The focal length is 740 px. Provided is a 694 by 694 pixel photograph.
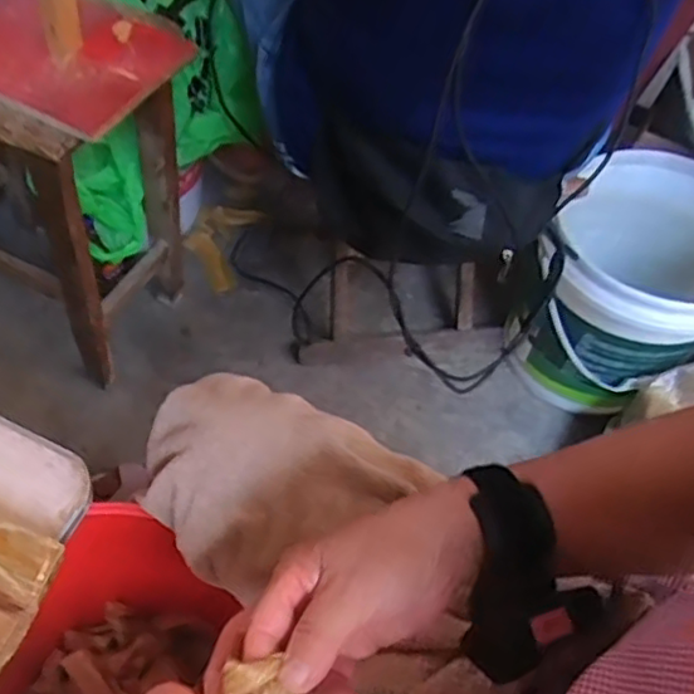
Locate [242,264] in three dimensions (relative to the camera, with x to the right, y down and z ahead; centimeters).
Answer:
(-16.4, -12.2, 112.5)

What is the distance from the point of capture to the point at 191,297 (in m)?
1.100

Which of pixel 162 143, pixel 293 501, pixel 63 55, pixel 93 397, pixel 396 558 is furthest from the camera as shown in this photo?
pixel 93 397

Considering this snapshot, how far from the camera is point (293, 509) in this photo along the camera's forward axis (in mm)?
458

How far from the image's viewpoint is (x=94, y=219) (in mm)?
925

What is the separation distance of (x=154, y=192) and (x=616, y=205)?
61.7 centimetres

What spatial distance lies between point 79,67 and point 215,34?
28.0 cm

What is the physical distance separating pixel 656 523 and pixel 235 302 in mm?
816

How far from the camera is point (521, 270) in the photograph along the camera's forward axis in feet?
3.314

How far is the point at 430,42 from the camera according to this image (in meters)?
0.660

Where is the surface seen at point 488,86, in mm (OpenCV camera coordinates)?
(119, -227, 702)

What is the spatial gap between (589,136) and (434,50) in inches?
8.35

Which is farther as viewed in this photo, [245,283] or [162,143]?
[245,283]

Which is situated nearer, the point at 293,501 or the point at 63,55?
the point at 293,501

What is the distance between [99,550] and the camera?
574 millimetres

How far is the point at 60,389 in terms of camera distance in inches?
38.26

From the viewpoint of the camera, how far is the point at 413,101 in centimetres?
70.1

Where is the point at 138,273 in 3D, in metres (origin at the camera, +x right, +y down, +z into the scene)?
(-0.273, -0.094, 0.944)

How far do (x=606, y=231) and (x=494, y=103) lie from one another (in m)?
0.437

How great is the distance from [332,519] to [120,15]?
0.551 meters

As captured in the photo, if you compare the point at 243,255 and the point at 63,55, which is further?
the point at 243,255

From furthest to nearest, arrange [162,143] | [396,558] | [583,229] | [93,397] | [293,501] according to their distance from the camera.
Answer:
1. [583,229]
2. [93,397]
3. [162,143]
4. [293,501]
5. [396,558]

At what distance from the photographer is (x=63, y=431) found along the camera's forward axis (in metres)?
0.925
